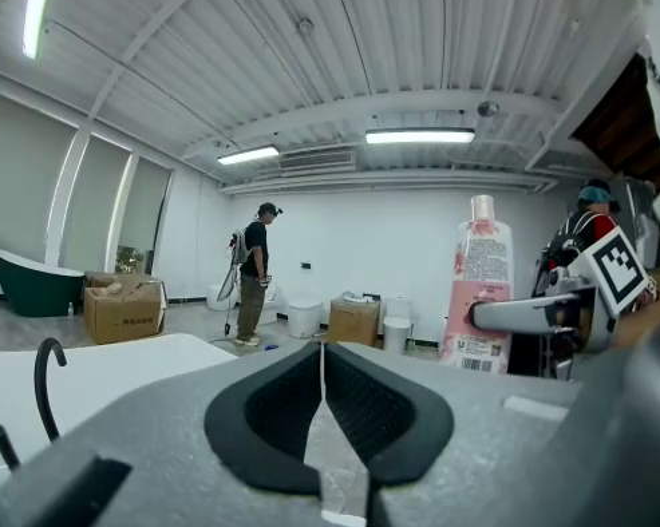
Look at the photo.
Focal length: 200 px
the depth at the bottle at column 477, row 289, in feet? 0.6
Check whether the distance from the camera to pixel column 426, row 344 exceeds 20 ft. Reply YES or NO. NO
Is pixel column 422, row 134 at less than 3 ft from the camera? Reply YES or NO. NO
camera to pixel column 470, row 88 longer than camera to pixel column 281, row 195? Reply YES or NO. NO
